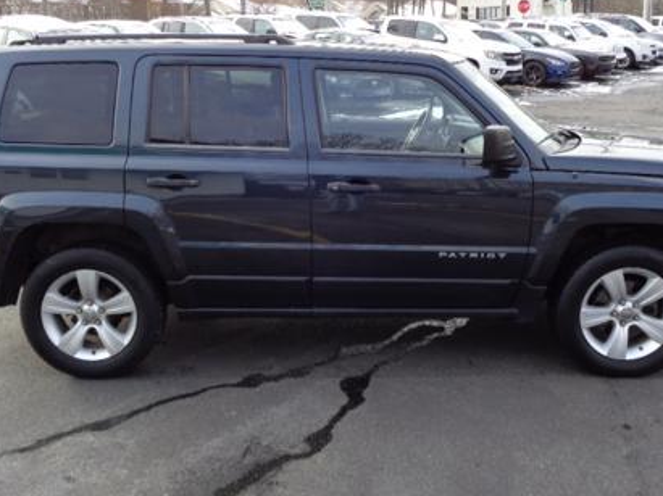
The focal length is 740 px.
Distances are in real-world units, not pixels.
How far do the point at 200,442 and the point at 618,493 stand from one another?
183 cm

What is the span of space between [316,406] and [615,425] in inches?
57.1

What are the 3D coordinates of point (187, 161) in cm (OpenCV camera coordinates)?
(-73, -44, 376)

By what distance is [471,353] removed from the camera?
14.5 feet

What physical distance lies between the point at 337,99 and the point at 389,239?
775 mm

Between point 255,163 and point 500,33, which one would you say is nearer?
point 255,163

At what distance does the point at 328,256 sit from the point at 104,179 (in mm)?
1213

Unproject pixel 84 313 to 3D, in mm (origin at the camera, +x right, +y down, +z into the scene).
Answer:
(-1334, 352, 4026)

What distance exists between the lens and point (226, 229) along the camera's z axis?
3.82 meters

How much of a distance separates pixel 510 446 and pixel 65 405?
2.23 m

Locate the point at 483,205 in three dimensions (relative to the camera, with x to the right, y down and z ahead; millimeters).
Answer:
(776, -220, 3801)

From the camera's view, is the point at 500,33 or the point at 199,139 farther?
the point at 500,33

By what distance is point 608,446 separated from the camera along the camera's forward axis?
344 cm

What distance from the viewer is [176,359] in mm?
4348

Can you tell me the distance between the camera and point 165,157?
12.4ft

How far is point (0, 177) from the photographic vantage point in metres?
3.80

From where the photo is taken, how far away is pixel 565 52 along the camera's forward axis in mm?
22697

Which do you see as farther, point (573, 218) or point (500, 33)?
point (500, 33)

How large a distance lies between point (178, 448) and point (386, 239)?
56.5 inches

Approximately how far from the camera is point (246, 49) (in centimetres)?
382

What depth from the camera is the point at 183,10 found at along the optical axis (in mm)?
45386
